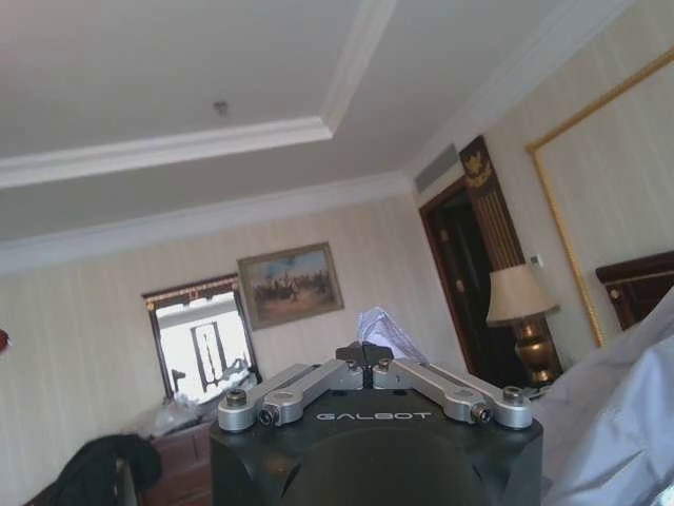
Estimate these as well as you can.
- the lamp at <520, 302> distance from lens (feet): 8.0
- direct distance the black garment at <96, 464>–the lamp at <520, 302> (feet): 8.6
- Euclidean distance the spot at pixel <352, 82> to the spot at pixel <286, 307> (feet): 6.3
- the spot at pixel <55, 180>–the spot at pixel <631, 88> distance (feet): 10.0
